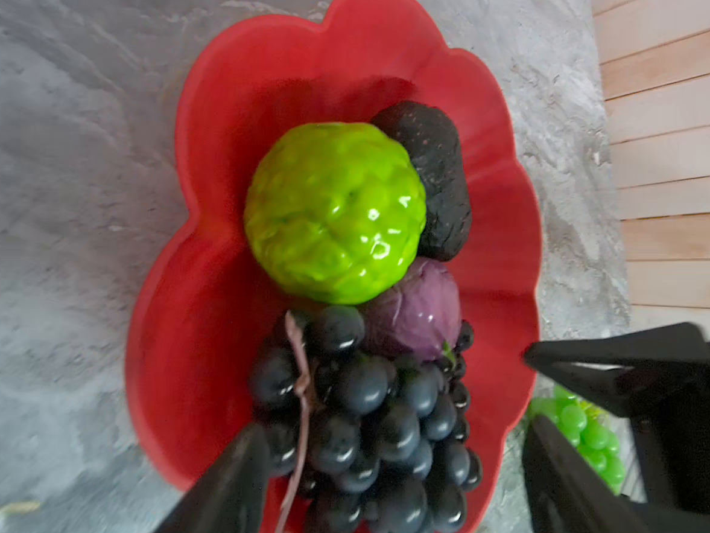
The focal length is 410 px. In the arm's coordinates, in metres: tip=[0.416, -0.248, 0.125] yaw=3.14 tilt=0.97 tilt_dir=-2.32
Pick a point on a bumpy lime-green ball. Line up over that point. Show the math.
Bumpy lime-green ball: at (335, 211)
Going straight down, the gripper lands at: (269, 400)
Gap right in the image: about 0.013 m
Gap up in the image: about 0.058 m
Image right, in the arm's axes = (cos(yaw), sin(yaw)) = (cos(3.14), sin(3.14)) = (-1.000, 0.002)
Image up, in the arm's axes = (-sin(yaw), cos(yaw)) = (-0.002, -1.000)
Move = gap right * image right + gap up * image up = 0.013 * (-1.000, 0.002) + 0.058 * (-0.002, -1.000) = (-0.013, -0.058) m
Goal = tip + move = (0.416, -0.248) + (-0.013, -0.058) = (0.403, -0.306) m
Length of the move = sqrt((-0.013)^2 + (-0.058)^2) = 0.059 m
Lined up to begin with (within 0.02 m)? 0.059 >= 0.02, so no
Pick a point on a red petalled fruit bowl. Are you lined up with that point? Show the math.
Red petalled fruit bowl: at (266, 54)
Going straight down, the gripper lands at: (269, 400)
Gap right in the image: about -0.007 m
Gap up in the image: about 0.113 m
Image right, in the arm's axes = (cos(yaw), sin(yaw)) = (cos(3.14), sin(3.14)) = (-1.000, 0.002)
Image up, in the arm's axes = (-sin(yaw), cos(yaw)) = (-0.002, -1.000)
Move = gap right * image right + gap up * image up = -0.007 * (-1.000, 0.002) + 0.113 * (-0.002, -1.000) = (0.007, -0.113) m
Goal = tip + move = (0.416, -0.248) + (0.007, -0.113) = (0.423, -0.361) m
Length of the move = sqrt(0.007^2 + (-0.113)^2) = 0.113 m
Lined up (within 0.02 m)? 0.113 >= 0.02, so no
